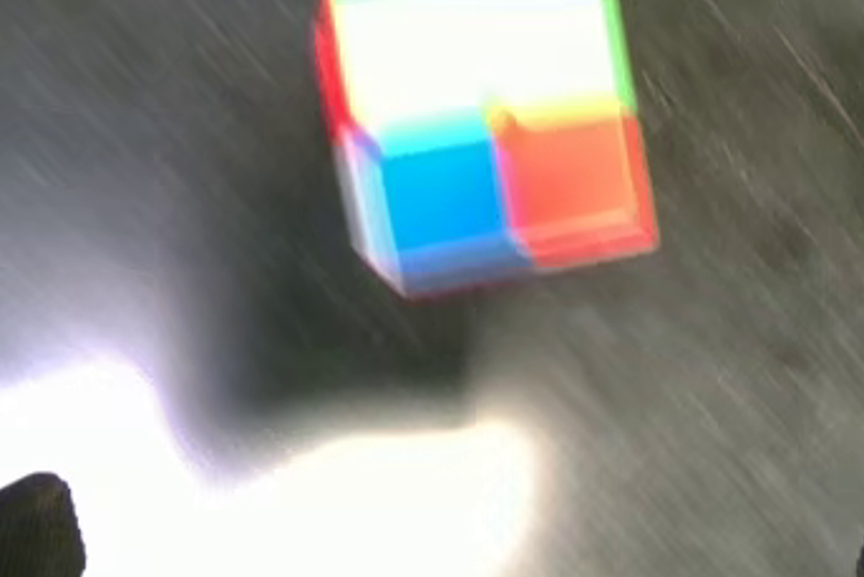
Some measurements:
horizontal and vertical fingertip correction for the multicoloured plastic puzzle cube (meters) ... left: 0.00, up: 0.03
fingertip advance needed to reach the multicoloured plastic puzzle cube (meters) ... 0.08
